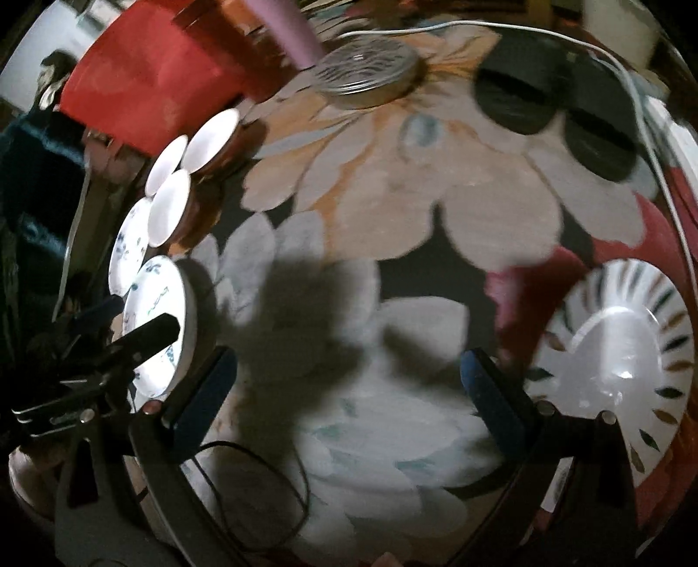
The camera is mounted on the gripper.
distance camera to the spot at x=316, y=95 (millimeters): 310
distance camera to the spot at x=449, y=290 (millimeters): 191
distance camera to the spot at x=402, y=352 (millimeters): 193
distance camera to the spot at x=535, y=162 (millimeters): 182
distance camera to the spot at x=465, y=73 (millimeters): 231
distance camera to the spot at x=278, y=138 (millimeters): 309
